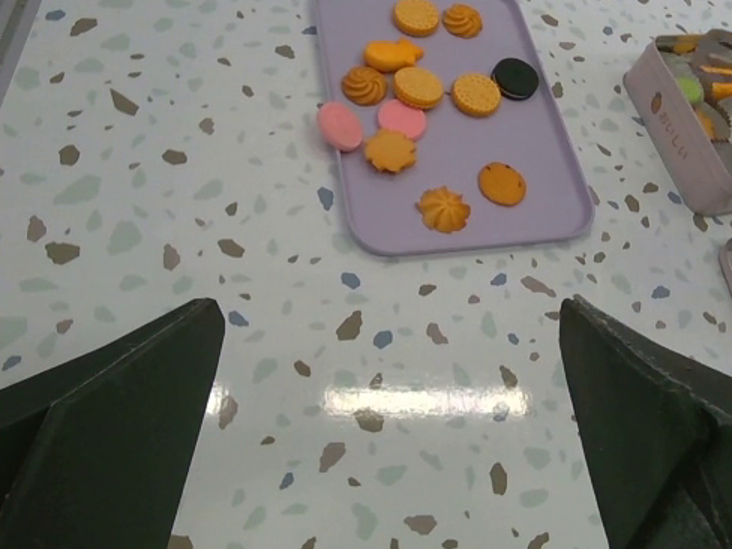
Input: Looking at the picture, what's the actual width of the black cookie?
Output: roughly 45 mm
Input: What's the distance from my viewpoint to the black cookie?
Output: roughly 571 mm
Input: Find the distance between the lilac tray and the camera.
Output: roughly 552 mm
